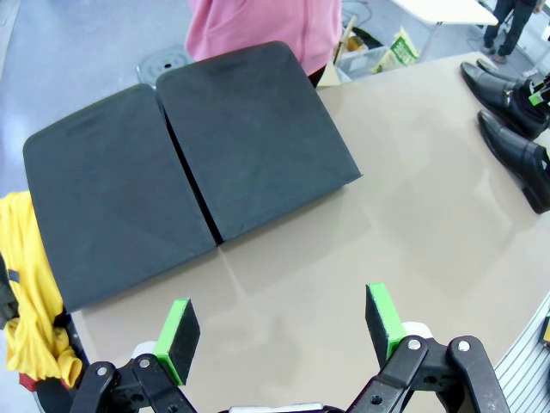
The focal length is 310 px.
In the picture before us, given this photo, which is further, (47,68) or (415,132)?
(47,68)

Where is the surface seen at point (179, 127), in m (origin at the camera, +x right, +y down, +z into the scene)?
(-0.127, -0.109, 0.386)

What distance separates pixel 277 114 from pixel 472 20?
104.8cm

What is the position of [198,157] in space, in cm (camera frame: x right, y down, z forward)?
(-10.0, -6.9, 38.5)

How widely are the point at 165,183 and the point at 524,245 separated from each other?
65.2cm

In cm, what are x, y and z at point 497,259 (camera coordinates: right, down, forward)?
(40.2, 8.7, 46.5)

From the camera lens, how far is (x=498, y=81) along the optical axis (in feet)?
1.935

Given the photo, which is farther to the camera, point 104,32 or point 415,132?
point 104,32

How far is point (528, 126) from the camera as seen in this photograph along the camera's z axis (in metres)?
0.558

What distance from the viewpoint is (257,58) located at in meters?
0.429

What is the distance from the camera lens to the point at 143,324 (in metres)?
0.378

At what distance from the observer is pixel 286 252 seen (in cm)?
43.9

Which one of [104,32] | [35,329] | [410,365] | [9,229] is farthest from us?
[104,32]

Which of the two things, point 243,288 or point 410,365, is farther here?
point 243,288

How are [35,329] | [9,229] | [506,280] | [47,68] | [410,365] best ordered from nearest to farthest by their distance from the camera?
[410,365], [506,280], [9,229], [35,329], [47,68]

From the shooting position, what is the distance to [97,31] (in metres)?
1.929

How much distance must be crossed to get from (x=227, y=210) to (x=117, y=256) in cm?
14.8

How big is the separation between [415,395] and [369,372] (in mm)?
87

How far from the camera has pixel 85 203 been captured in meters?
0.342

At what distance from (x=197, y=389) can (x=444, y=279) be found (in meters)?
0.402

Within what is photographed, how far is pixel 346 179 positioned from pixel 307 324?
0.206m

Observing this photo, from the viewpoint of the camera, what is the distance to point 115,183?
1.167 feet

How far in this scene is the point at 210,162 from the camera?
388 mm
